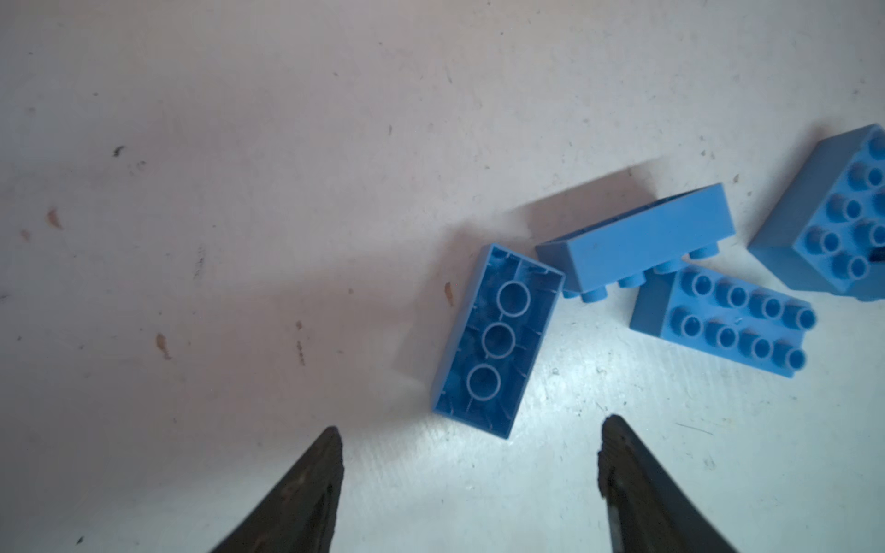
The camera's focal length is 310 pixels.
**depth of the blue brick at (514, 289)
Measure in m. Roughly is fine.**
Roughly 0.12 m

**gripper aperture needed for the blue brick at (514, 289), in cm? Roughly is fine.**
Roughly 3 cm

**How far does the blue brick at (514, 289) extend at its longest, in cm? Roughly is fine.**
Roughly 6 cm

